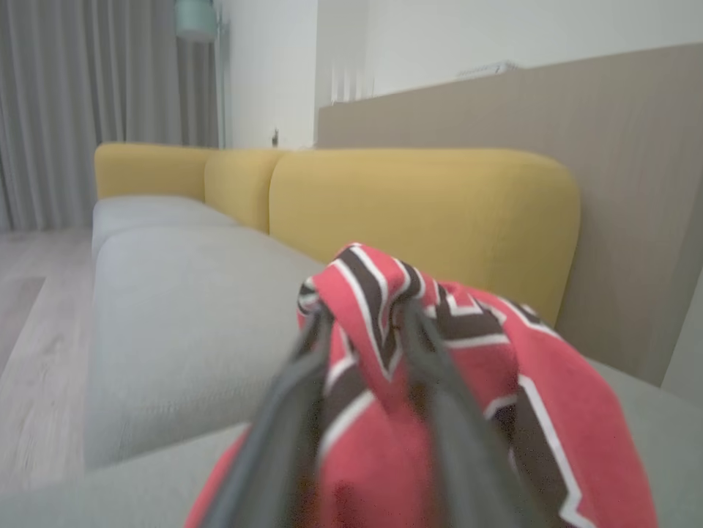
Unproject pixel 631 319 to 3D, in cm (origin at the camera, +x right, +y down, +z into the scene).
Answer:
(58.1, 11.4, 70.3)

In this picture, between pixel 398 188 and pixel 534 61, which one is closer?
pixel 398 188

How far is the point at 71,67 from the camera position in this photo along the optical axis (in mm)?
2685

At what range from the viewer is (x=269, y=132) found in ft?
7.47

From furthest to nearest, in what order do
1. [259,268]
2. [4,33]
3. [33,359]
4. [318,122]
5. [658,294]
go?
[4,33] > [318,122] > [33,359] > [259,268] > [658,294]

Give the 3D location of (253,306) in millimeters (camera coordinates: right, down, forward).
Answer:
(-174, 77, 642)

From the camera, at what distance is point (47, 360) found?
3.488 ft

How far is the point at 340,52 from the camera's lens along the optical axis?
174.1 centimetres

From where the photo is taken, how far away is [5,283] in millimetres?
1637

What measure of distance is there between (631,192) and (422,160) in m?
0.42

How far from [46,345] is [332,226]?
3.298 ft

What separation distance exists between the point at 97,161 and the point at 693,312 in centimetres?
291.9

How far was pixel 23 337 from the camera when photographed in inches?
46.47

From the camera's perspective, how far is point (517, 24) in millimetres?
1138

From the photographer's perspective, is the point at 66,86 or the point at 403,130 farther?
the point at 66,86

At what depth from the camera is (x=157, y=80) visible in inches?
117.98

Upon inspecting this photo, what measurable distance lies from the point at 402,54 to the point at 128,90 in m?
2.42

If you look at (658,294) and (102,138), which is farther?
(102,138)

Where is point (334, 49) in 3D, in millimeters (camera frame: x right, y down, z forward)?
(-80, -1010, 1722)

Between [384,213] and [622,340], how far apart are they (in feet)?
1.93

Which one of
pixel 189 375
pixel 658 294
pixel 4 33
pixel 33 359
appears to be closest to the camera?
pixel 189 375

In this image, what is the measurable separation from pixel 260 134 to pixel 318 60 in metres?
0.85

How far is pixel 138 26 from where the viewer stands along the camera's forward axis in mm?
2852
